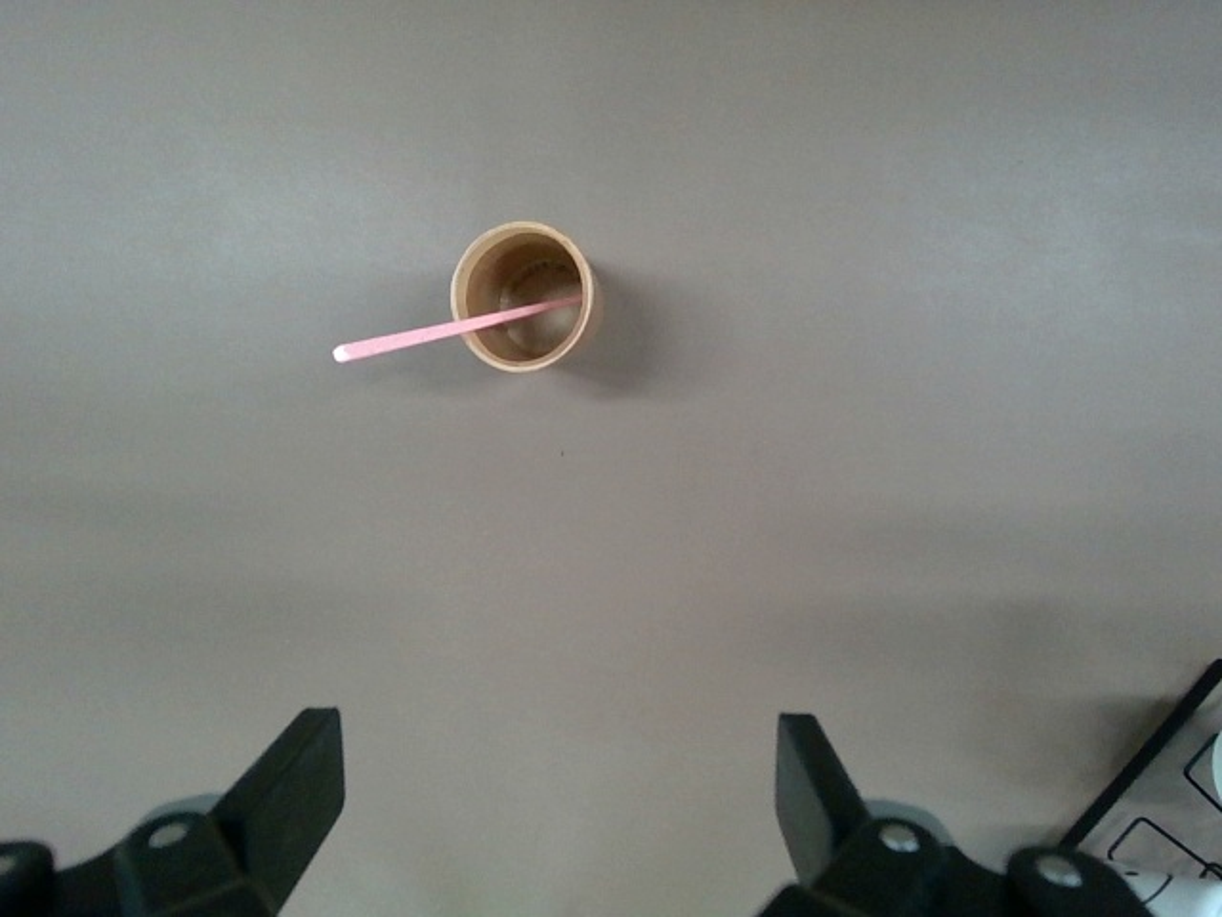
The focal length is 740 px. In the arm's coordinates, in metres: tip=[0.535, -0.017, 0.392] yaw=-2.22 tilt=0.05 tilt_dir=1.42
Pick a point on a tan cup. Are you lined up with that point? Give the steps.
Tan cup: at (524, 262)
Where the gripper would land: (618, 469)
Gap right in the image ≈ -0.059 m
Gap up in the image ≈ 0.144 m
Image right, in the arm's axes = (cos(yaw), sin(yaw)) = (cos(-2.22), sin(-2.22)) = (-0.605, -0.797)
Image up, in the arm's axes = (-sin(yaw), cos(yaw)) = (0.797, -0.605)
Move = gap right * image right + gap up * image up = -0.059 * (-0.605, -0.797) + 0.144 * (0.797, -0.605) = (0.150, -0.040) m
Target = tip + move = (0.535, -0.017) + (0.150, -0.040) = (0.685, -0.057) m
Distance to move = sqrt(0.150^2 + (-0.040)^2) = 0.155 m
Lined up (within 0.02 m)? 0.155 >= 0.02, so no
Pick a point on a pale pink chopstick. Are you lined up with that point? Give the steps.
Pale pink chopstick: at (392, 342)
Where the gripper would land: (618, 469)
Gap right in the image ≈ -0.108 m
Gap up in the image ≈ 0.090 m
Image right, in the arm's axes = (cos(yaw), sin(yaw)) = (cos(-2.22), sin(-2.22)) = (-0.605, -0.797)
Image up, in the arm's axes = (-sin(yaw), cos(yaw)) = (0.797, -0.605)
Move = gap right * image right + gap up * image up = -0.108 * (-0.605, -0.797) + 0.090 * (0.797, -0.605) = (0.137, 0.032) m
Target = tip + move = (0.535, -0.017) + (0.137, 0.032) = (0.672, 0.015) m
Distance to move = sqrt(0.137^2 + 0.032^2) = 0.141 m
Lined up (within 0.02 m)? 0.141 >= 0.02, so no
